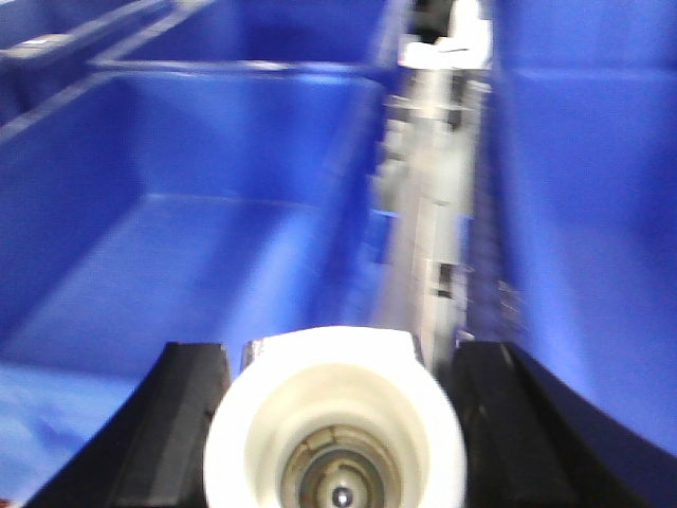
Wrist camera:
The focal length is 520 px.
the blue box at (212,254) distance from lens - 55.1 cm.
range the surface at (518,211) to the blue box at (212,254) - 32.9 cm.
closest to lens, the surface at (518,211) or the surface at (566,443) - The surface at (566,443).
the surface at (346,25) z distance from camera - 101.7 cm.
